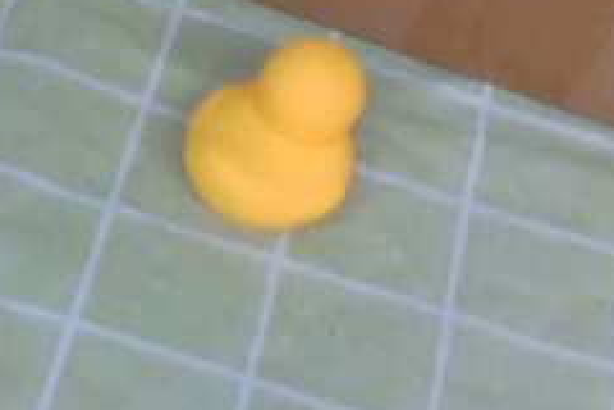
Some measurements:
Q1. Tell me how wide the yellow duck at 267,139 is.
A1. I'd estimate 4.4 cm.

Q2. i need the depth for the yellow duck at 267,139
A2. About 41.3 cm from the camera.

